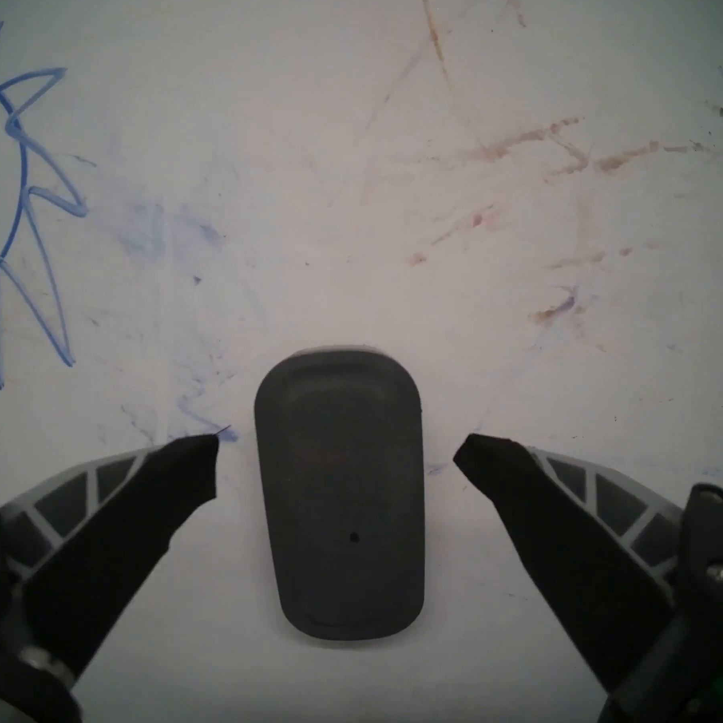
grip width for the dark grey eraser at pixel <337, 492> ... 5.9 centimeters
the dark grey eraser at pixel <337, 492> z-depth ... 13.7 centimeters
